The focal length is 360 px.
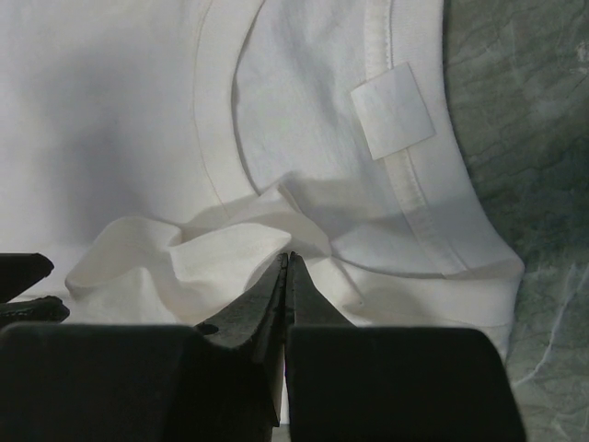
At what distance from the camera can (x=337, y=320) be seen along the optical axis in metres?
0.081

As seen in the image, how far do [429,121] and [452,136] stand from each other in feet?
0.037

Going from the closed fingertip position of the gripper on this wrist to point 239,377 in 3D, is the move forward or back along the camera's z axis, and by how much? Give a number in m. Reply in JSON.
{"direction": "back", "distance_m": 0.100}

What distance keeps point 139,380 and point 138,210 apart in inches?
7.97

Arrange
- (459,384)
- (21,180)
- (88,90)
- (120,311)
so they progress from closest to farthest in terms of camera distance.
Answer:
(459,384), (88,90), (120,311), (21,180)

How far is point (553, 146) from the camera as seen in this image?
0.136 meters

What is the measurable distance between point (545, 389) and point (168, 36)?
0.245 metres

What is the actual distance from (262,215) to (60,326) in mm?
139

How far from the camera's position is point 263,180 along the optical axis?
0.593ft

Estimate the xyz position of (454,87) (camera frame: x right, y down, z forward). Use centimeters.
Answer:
(6.0, -5.1, 14.1)

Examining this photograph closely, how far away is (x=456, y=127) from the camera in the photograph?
0.145 metres

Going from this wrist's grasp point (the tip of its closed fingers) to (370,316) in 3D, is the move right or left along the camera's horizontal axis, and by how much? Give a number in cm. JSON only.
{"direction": "right", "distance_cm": 4.0}

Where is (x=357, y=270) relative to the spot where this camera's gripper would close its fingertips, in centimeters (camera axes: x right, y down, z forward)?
(3.3, 0.7, 3.0)

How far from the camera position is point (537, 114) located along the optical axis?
0.134 meters

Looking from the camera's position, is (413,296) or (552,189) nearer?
(552,189)

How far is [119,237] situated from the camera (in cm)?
20.9

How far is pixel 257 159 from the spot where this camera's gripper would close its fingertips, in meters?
0.058

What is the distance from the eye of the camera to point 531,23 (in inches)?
4.96

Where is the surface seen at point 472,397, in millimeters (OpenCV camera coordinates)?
(14, 15, 30)

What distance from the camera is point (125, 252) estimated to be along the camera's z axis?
210mm

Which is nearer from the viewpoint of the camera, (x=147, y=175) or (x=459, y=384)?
(x=459, y=384)

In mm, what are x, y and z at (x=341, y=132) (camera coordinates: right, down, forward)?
(18, -38, 160)

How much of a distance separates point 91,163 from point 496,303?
23.1cm

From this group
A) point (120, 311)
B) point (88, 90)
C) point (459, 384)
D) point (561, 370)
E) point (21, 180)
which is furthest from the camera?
point (21, 180)

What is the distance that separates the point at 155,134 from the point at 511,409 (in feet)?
0.651

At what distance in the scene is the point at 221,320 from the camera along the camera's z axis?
8.2 cm

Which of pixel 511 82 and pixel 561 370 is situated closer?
pixel 511 82
